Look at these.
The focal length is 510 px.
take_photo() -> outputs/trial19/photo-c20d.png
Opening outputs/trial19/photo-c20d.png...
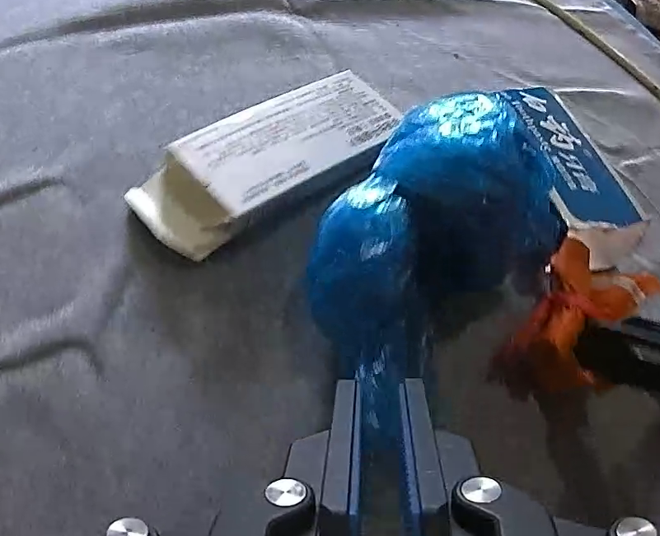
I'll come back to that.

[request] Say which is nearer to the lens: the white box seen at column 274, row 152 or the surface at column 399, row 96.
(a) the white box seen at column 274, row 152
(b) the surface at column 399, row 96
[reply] (a)
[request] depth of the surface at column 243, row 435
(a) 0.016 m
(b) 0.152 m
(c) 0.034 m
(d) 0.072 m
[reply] (b)
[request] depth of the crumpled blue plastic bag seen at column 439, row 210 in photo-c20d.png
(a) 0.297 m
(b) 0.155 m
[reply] (b)
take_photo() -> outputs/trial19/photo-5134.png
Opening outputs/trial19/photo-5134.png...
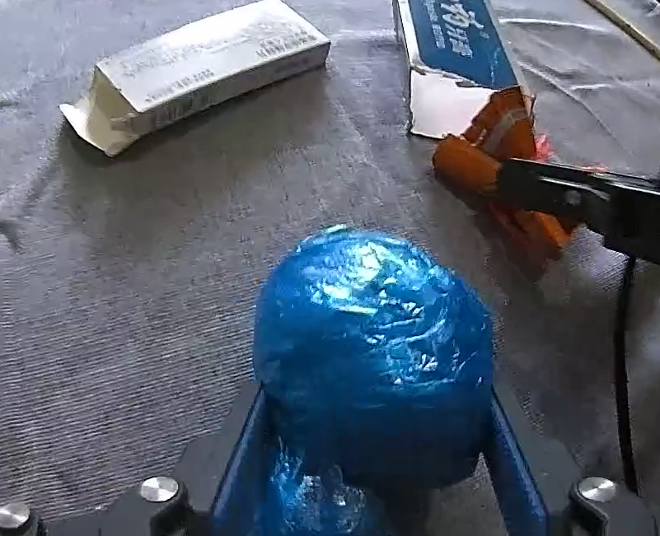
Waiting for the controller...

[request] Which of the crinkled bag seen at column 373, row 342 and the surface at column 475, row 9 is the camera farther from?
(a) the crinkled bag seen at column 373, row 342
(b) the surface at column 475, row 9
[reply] (b)
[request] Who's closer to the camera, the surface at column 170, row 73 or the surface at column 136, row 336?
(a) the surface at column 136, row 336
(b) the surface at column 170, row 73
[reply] (a)
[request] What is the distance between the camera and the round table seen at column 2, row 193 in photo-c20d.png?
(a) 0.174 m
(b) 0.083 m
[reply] (a)
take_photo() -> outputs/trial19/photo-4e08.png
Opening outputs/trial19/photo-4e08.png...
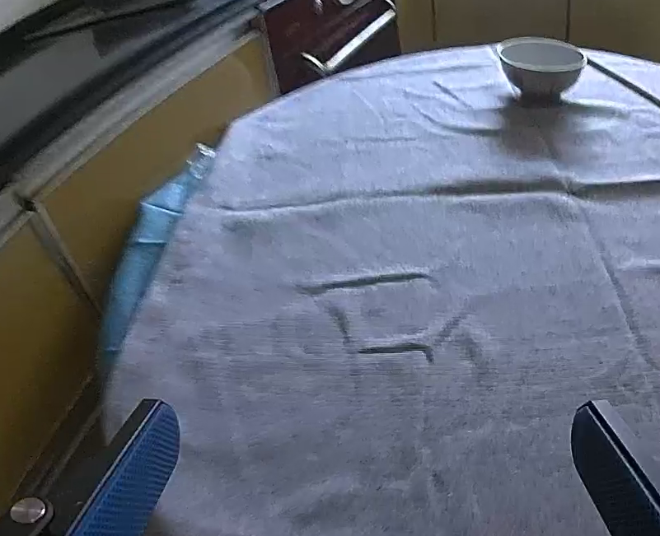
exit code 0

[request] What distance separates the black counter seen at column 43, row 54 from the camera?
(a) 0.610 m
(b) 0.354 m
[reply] (a)
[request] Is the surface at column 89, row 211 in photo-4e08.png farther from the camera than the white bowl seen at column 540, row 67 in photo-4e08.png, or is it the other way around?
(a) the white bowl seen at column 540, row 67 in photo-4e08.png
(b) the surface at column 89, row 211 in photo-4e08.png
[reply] (a)
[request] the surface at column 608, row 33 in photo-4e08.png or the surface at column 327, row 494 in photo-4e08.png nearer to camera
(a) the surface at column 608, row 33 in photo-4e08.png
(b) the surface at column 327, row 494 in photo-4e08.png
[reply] (b)
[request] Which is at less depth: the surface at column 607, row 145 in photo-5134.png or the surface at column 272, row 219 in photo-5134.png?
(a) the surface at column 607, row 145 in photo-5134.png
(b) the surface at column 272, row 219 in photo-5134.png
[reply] (b)
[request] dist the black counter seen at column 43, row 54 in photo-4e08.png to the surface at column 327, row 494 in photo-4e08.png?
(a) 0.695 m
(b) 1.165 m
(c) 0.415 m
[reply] (a)
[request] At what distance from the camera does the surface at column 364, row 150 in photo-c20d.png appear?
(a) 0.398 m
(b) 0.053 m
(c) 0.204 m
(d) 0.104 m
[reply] (c)
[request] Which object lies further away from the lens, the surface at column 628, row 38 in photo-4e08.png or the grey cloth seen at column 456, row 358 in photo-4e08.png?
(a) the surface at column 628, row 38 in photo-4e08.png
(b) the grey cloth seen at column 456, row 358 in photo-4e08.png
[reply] (a)
